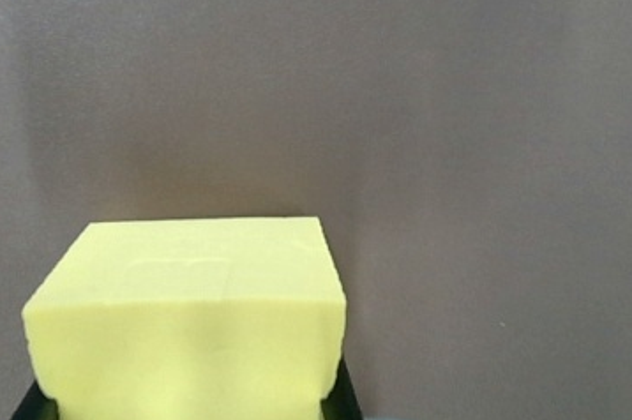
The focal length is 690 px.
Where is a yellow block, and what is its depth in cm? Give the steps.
Location: (188, 337)
Edge pixels: (44, 390), (330, 384)
Span in the image = √((330 − 44)² + (390 − 384)²) = 286 px
True span ≈ 5.5 cm
Distance = focal length × true span / span in the image = 690 × 5.5 / 286 = 13.3 cm
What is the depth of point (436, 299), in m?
0.194
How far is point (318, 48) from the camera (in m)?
0.183
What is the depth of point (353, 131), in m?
0.187
